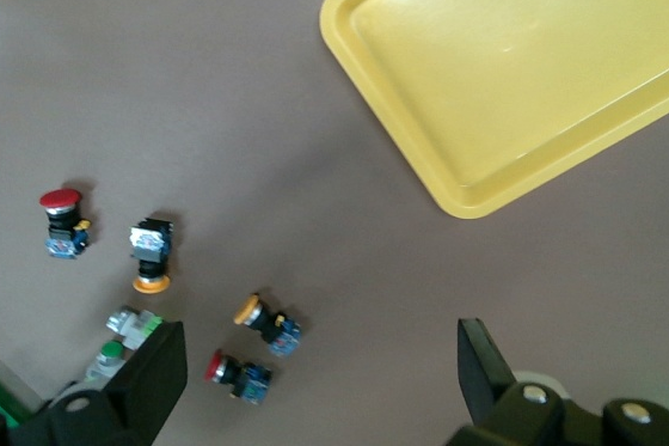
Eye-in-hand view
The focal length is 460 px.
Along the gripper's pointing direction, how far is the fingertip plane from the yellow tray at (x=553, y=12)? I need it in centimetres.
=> approx. 27.9 centimetres
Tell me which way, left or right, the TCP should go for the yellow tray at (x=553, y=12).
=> right
